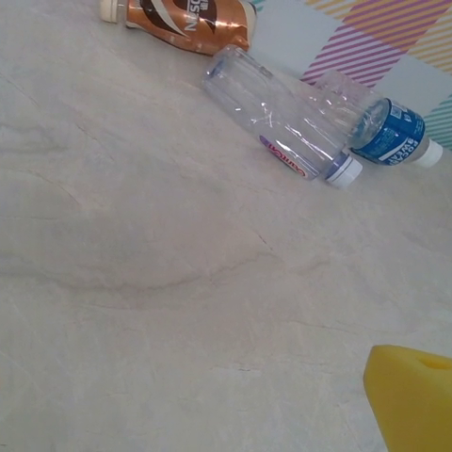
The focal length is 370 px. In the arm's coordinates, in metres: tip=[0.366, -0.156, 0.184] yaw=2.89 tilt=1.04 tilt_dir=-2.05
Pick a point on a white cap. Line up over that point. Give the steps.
White cap: at (433, 153)
Spot straight below the gripper: (85, 416)
Offset right in the image ≈ 0.343 m
Offset up in the image ≈ 0.261 m
Image right, in the arm's axes = (cos(yaw), sin(yaw)) = (cos(2.89), sin(2.89)) = (-0.969, 0.249)
Image up, in the arm's axes = (-sin(yaw), cos(yaw)) = (-0.249, -0.969)
Move = offset right × image right + offset up × image up = 0.343 × (-0.969, 0.249) + 0.261 × (-0.249, -0.969) = (-0.397, -0.168) m
Goal = tip + move = (0.366, -0.156) + (-0.397, -0.168) = (-0.031, -0.324) m
Distance to move = √((-0.397)² + (-0.168)²) = 0.431 m
Lined up before the move (within 0.02 m)? 0.431 ≥ 0.02, so no
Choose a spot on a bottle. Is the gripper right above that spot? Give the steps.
Bottle: at (287, 124)
Spot straight below the gripper: (85, 416)
Offset right in the image ≈ 0.157 m
Offset up in the image ≈ 0.250 m
Image right, in the arm's axes = (cos(yaw), sin(yaw)) = (cos(2.89), sin(2.89)) = (-0.969, 0.249)
Image up, in the arm's axes = (-sin(yaw), cos(yaw)) = (-0.249, -0.969)
Move = offset right × image right + offset up × image up = 0.157 × (-0.969, 0.249) + 0.250 × (-0.249, -0.969) = (-0.214, -0.203) m
Goal = tip + move = (0.366, -0.156) + (-0.214, -0.203) = (0.152, -0.359) m
Distance to move = √((-0.214)² + (-0.203)²) = 0.295 m
Lined up (within 0.02 m)? 0.295 ≥ 0.02, so no
